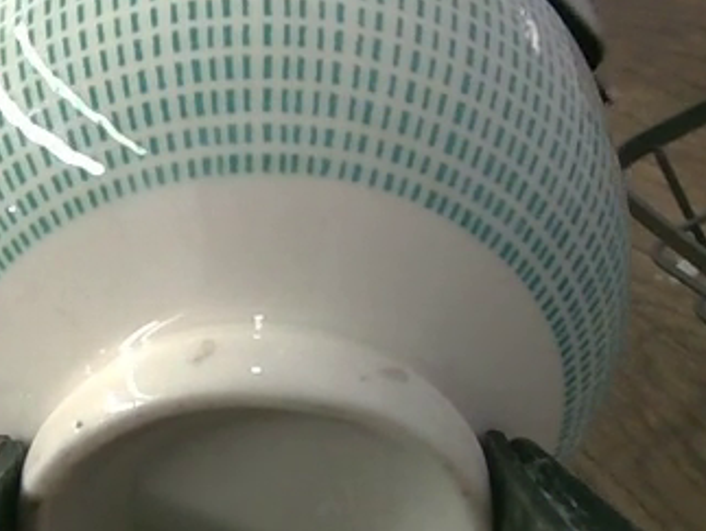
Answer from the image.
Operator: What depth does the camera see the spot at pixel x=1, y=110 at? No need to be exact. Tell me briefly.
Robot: The camera is separated from the spot at pixel x=1, y=110 by 0.09 m.
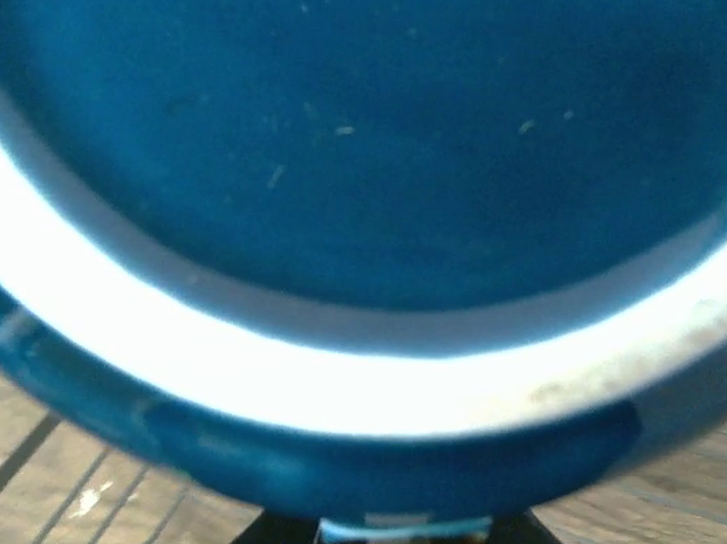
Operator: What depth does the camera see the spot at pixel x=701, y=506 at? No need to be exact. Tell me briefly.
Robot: The camera is separated from the spot at pixel x=701, y=506 by 0.26 m.
